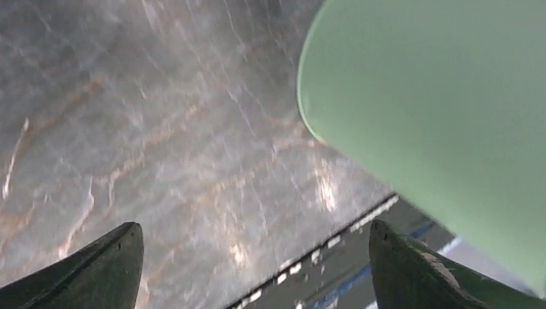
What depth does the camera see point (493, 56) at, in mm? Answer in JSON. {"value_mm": 151}
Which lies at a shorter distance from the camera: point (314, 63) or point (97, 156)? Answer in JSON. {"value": "point (97, 156)"}
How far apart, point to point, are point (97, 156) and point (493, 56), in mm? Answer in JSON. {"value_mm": 152}
